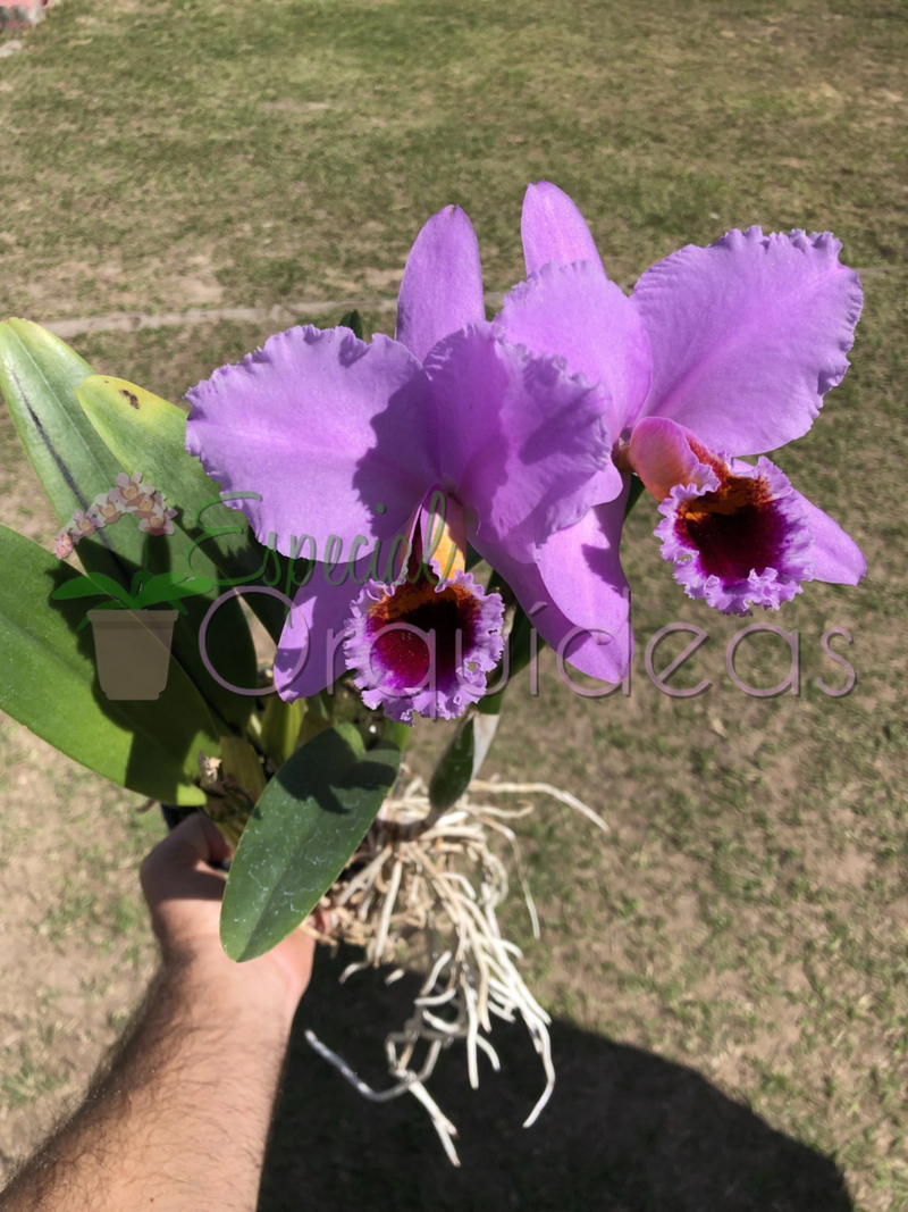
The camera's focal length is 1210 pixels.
Need depth of the green leaf at (182, 484) from the camera. Use meters. Just the number.
Answer: 0.524
From the camera, how far is the purple orchid flower at (394, 476)? Use meters. Just the number.
Answer: 0.452
What's the distance from my viewpoint to point (372, 425)? Use meters. Just the number.
Answer: 0.438
Camera-to-purple petal at (320, 435) range? Use meters. Just the number.
Answer: 0.440
Tell me the distance from the viewpoint to point (562, 240). Use meters. Just the number.
Answer: 0.452
Are the camera and point (414, 519) less than 0.6 metres apart? Write 1 for yes and 0 for no.
Answer: 1
